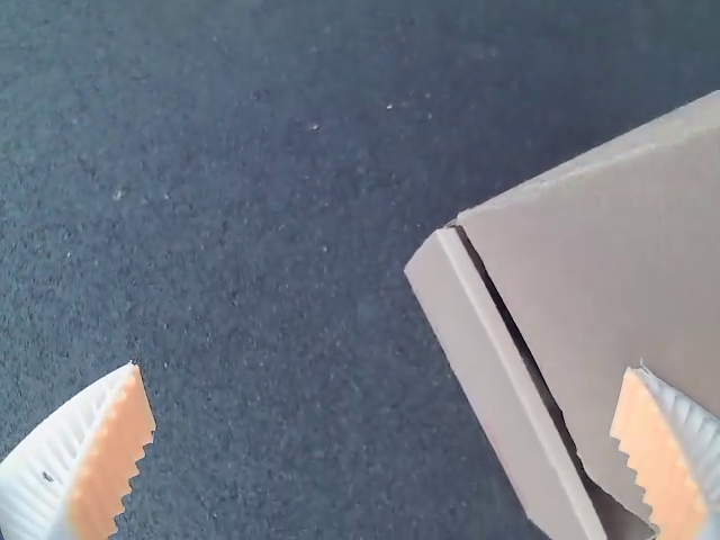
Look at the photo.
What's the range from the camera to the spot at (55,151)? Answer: 25.2 centimeters
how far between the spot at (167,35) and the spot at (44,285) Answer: 13.3 centimeters
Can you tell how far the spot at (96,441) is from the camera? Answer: 9.6 centimeters
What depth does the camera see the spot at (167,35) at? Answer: 26.4 centimeters
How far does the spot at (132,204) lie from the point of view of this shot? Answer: 25.4 centimeters
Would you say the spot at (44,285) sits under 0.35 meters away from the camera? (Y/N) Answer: Y
